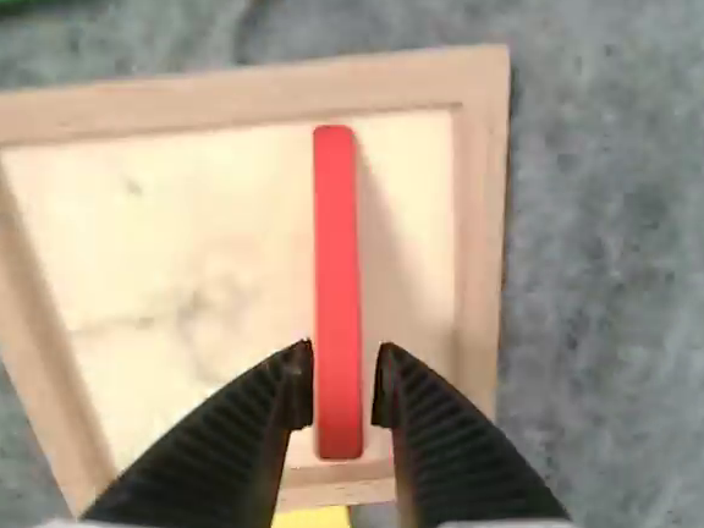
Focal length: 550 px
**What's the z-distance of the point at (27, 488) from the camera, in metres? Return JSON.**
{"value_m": 0.169}

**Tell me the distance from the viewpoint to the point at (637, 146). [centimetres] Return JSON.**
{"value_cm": 13.7}

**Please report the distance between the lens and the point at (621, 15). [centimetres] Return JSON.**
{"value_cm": 12.4}

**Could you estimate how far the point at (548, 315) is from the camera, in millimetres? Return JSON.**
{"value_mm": 158}

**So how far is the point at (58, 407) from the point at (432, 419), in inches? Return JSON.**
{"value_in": 4.3}

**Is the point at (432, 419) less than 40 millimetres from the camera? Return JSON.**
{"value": false}

